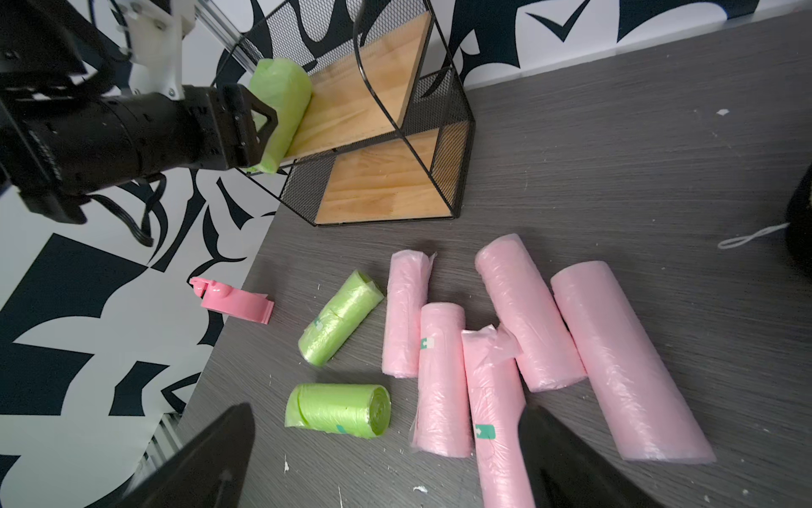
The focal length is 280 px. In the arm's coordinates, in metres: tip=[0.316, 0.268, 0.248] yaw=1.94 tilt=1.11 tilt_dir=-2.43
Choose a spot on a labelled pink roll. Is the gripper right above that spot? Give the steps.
Labelled pink roll: pixel (495, 409)
Spot straight below the gripper: (531, 433)
Error right in the image ≈ -0.017 m
Error up in the image ≈ 0.016 m
Image right, in the arm's axes = (cos(yaw), sin(yaw)) = (cos(1.94), sin(1.94)) = (-0.361, 0.933)
Image up, in the arm's axes = (-sin(yaw), cos(yaw)) = (-0.933, -0.361)
Move = error right × image right + error up × image up = -0.017 × (-0.361, 0.933) + 0.016 × (-0.933, -0.361) = (-0.009, -0.022) m
Goal = tip + move = (0.316, 0.268) + (-0.009, -0.022) = (0.307, 0.246) m
Length of the move = √((-0.009)² + (-0.022)²) = 0.024 m
Lined up (within 0.02 m)? 0.024 ≥ 0.02, so no
